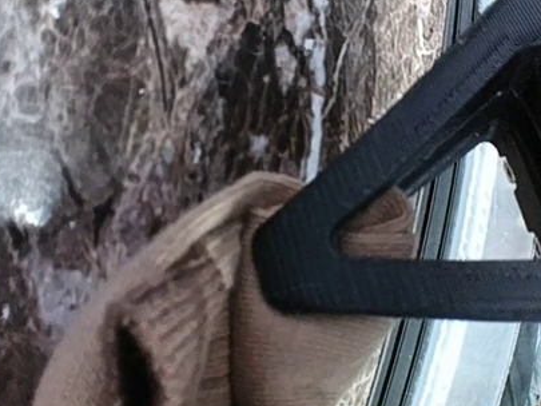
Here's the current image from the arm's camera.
(1) How far does the surface at (428, 16) lie from the point of view of this shot in cm? Digits only.
Solution: 17.0
(2) How far does the surface at (414, 385) lie from the point of view of this shot in cm? Digits only.
Solution: 20.7
(3) How far does the surface at (396, 90) lie from the point of view of this shot in cm? Digits only.
Solution: 15.0
(4) How far does the surface at (396, 168) lie from the point of view of this shot in cm? Digits only.
Solution: 8.0
